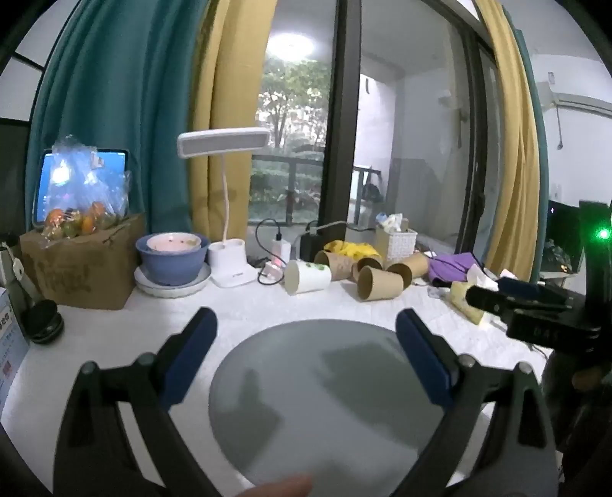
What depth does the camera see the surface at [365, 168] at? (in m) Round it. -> 0.72 m
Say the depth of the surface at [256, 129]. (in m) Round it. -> 0.34 m
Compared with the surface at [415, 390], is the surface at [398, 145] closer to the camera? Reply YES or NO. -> NO
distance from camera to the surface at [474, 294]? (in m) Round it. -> 0.16 m
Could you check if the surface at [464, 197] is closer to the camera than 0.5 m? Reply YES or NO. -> NO
